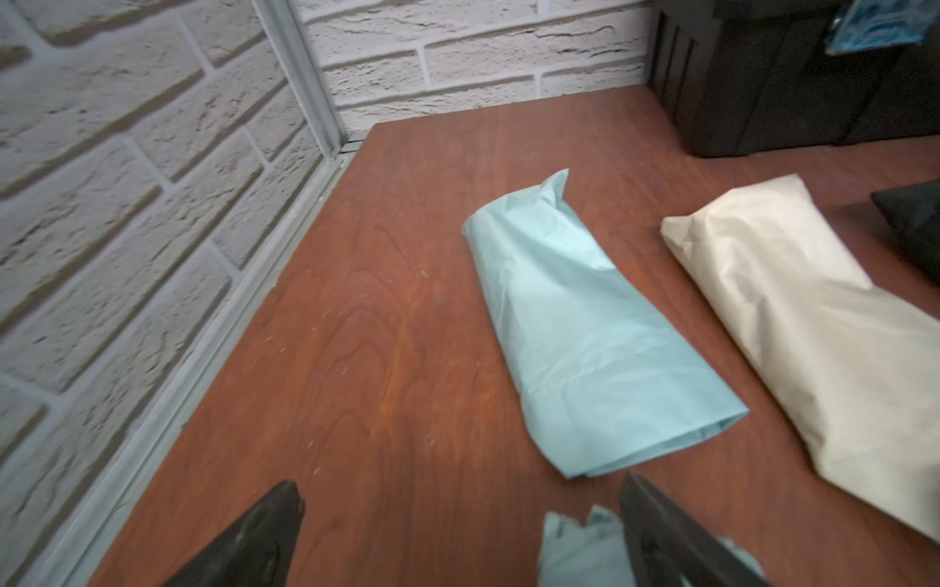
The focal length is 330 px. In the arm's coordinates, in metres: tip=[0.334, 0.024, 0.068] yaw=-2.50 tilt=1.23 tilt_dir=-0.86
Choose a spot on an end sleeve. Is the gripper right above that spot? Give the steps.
End sleeve: at (584, 325)
Going straight down, the gripper lands at: (489, 532)
Gap right in the picture ≈ 0.054 m
Gap up in the picture ≈ 0.073 m
Picture right, in the arm's axes = (cos(yaw), sin(yaw)) = (cos(-2.50), sin(-2.50)) = (-0.801, -0.598)
Picture up, in the arm's axes = (-sin(yaw), cos(yaw)) = (0.598, -0.801)
Move = gap right × picture right + gap up × picture up = 0.054 × (-0.801, -0.598) + 0.073 × (0.598, -0.801) = (0.000, -0.091) m
New position = tip + move = (0.334, 0.024) + (0.000, -0.091) = (0.334, -0.067) m
Distance to move = √(0.000² + (-0.091)²) = 0.091 m
Lined up (within 0.02 m)? 0.091 ≥ 0.02, so no
